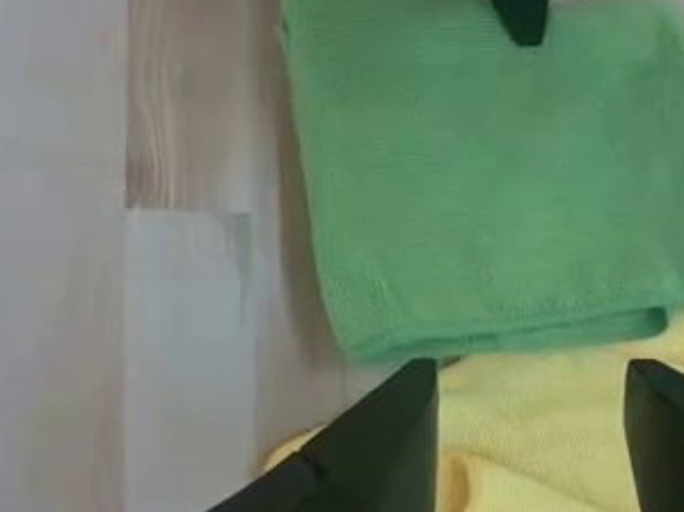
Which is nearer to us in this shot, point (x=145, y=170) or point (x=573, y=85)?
point (x=145, y=170)

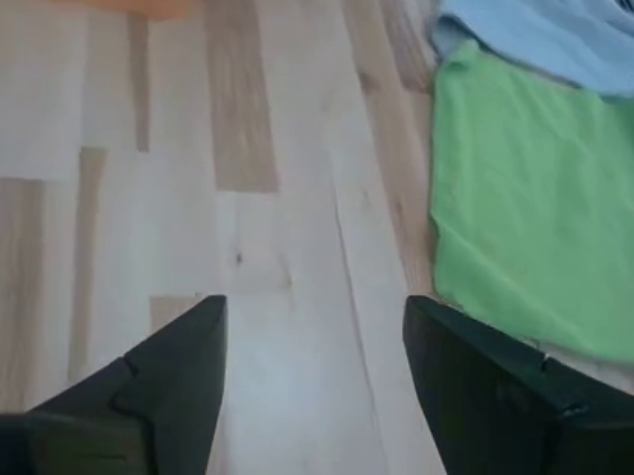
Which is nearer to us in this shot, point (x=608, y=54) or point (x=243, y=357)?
point (x=243, y=357)

